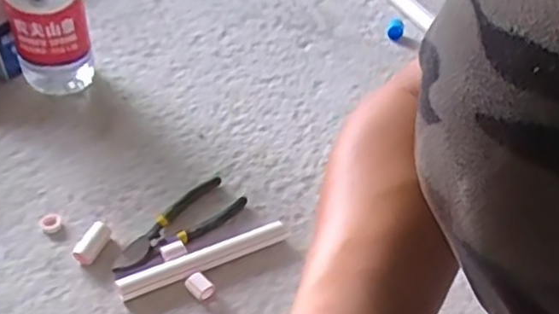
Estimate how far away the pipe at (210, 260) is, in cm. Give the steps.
Opposite edges: (118, 291), (285, 228)
Real span across the view ≈ 17.8 cm
Span in pixels = sqrt((285 - 118)^2 + (291 - 228)^2) = 178 px
Focal length ≈ 640 px
Depth = focal length * real span / span in pixels = 640 * 17.8 / 178 = 64.0 cm
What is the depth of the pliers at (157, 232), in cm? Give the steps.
Opposite edges: (126, 273), (241, 197)
Real span across the view ≈ 14.2 cm
Span in pixels = sqrt((241 - 126)^2 + (273 - 197)^2) = 138 px
Depth = focal length * real span / span in pixels = 640 * 14.2 / 138 = 65.9 cm
